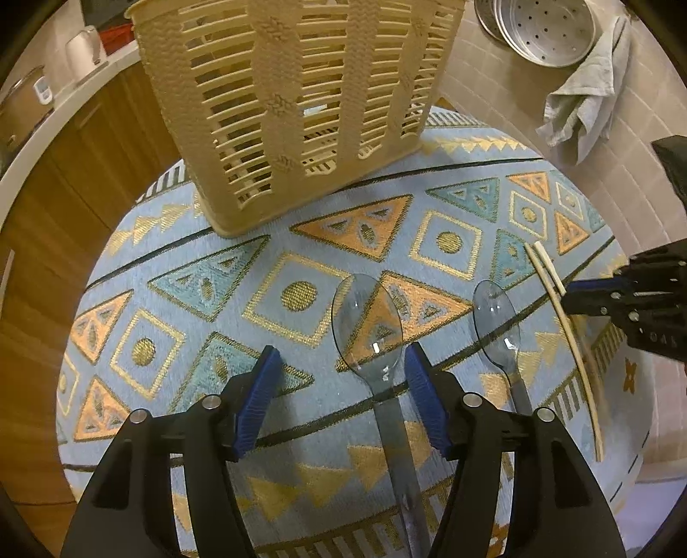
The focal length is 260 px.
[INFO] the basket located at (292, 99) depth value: 100 mm
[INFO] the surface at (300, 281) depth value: 147 mm
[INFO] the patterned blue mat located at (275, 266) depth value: 150 mm
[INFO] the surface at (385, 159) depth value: 185 mm
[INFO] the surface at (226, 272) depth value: 146 mm
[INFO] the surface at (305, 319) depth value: 138 mm
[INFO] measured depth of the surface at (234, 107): 88 mm
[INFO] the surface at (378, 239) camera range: 162 mm
